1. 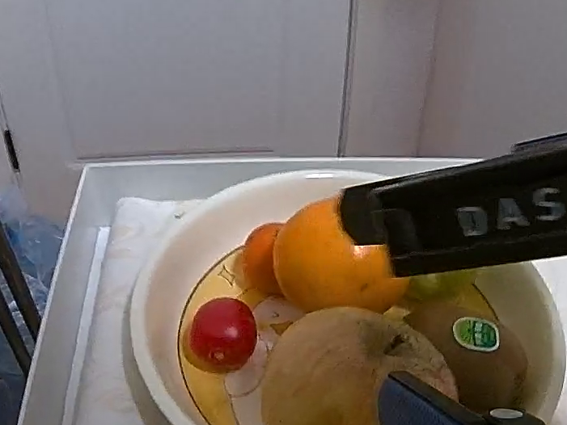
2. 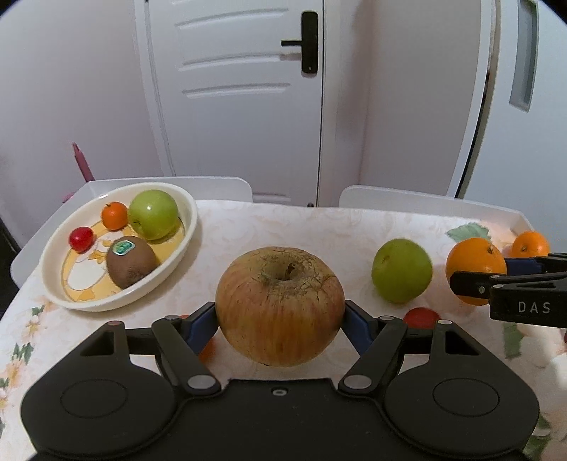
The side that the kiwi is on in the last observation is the left.
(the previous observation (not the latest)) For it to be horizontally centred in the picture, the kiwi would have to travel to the left.
